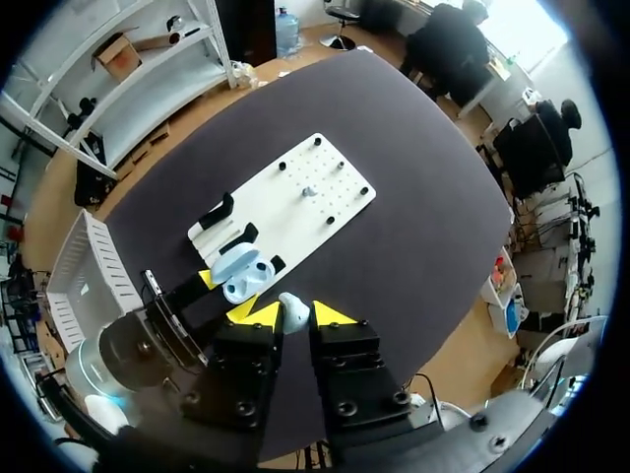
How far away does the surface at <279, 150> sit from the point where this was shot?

35.7cm.

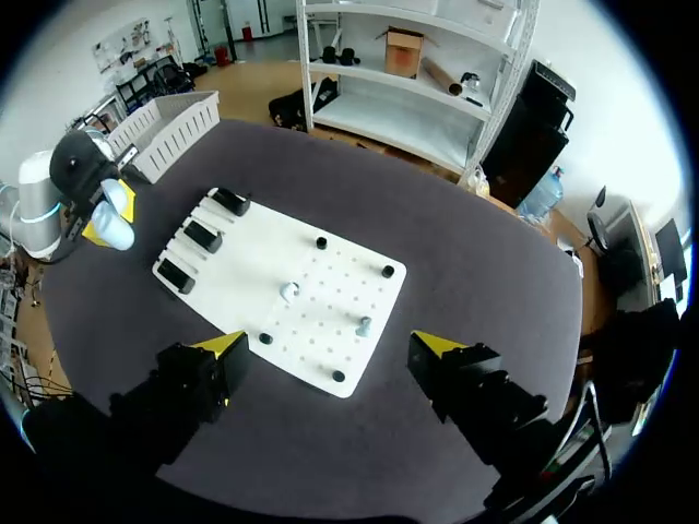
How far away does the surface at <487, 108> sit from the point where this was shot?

84.8cm.

